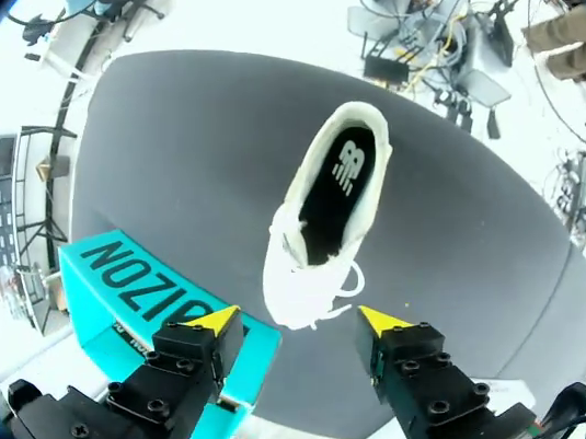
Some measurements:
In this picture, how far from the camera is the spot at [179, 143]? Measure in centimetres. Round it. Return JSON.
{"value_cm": 33}
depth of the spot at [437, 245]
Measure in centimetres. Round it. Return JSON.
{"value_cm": 28}
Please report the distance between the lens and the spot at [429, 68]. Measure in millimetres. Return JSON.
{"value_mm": 717}
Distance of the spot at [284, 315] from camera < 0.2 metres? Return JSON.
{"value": false}
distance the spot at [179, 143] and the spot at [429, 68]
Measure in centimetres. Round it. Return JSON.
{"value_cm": 102}
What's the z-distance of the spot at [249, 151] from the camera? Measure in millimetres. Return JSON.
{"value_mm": 314}
